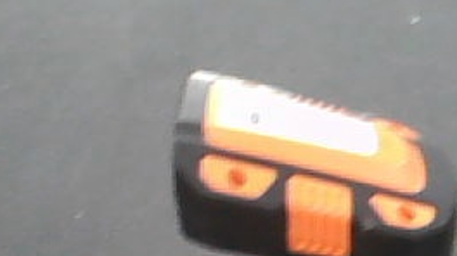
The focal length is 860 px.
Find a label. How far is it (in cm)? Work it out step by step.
Pixel: (253, 109)
Endpoints: (215, 101), (377, 133)
Size in pixels = √((377 - 215)² + (133 - 101)²) = 165 px
Physical size ≈ 5.8 cm
Distance = focal length · physical size / size in pixels = 860 · 5.8 / 165 = 30.2 cm
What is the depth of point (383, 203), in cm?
28.6
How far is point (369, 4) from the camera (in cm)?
76.6
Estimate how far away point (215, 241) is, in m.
0.278
